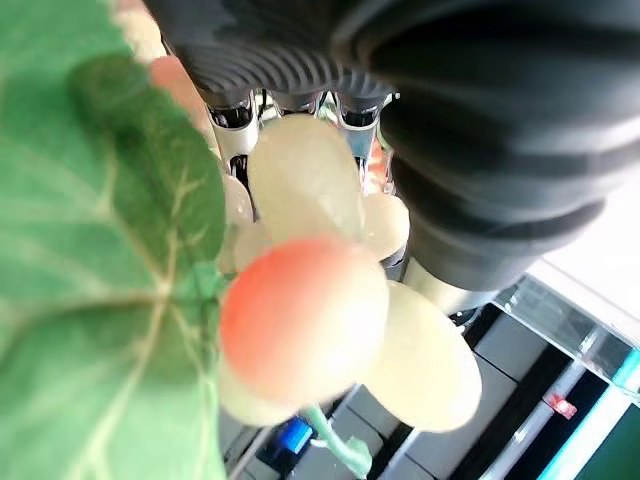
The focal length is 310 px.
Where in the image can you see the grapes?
[301, 311]

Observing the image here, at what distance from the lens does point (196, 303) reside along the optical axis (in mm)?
88

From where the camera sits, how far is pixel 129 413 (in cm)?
6.0

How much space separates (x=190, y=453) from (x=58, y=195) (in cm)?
6.2

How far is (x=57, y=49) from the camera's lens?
7.0cm

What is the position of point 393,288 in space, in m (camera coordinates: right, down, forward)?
(0.020, 0.009, 0.093)

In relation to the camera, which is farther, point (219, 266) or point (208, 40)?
point (219, 266)

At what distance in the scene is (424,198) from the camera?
64mm

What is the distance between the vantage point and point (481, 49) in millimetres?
39

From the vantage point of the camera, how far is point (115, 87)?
85 mm

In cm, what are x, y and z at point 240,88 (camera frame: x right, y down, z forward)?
(-2.6, -5.1, 9.4)

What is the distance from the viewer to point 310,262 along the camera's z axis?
8.3 cm

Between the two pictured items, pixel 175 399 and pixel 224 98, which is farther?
pixel 224 98

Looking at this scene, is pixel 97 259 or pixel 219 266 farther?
pixel 219 266

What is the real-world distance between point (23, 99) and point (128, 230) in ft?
0.102

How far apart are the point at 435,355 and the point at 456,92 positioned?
6.6 cm

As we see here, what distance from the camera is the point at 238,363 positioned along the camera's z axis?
0.248 feet

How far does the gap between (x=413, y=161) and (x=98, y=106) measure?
0.080 m
